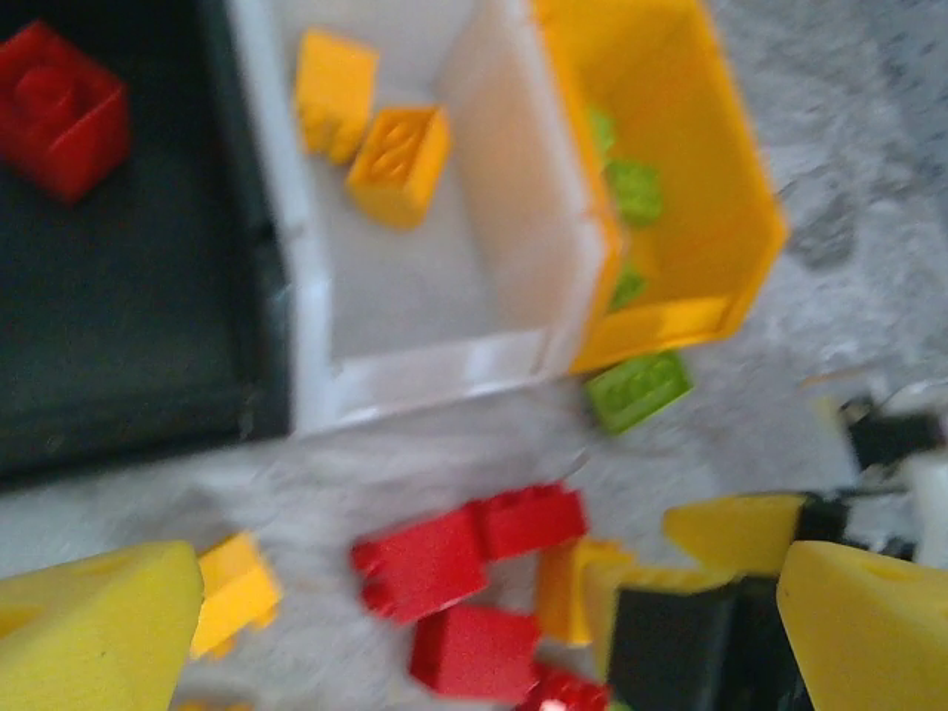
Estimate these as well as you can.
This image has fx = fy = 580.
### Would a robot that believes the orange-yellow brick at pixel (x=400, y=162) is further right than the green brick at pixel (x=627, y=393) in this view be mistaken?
yes

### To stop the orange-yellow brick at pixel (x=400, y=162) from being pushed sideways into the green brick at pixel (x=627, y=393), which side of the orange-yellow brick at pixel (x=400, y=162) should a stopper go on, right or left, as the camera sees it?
right

